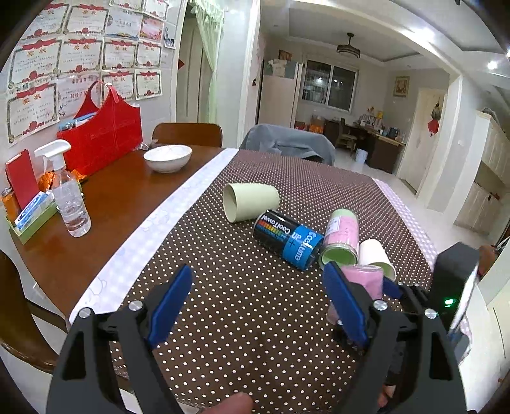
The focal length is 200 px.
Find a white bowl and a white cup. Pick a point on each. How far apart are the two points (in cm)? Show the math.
White bowl: at (160, 161), depth ≈ 52.5 cm
White cup: at (245, 200), depth ≈ 36.5 cm
Difference across the image ≈ 29.7 cm
Depth difference = 52.5 - 36.5 = 16.0 cm
Total distance = sqrt(difference across the image^2 + depth difference^2) = sqrt(29.7^2 + 16.0^2) = 33.7 cm
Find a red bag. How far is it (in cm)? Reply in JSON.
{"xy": [112, 132], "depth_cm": 59.6}
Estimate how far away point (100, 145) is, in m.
0.550
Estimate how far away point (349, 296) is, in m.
0.079
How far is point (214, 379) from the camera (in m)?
0.158
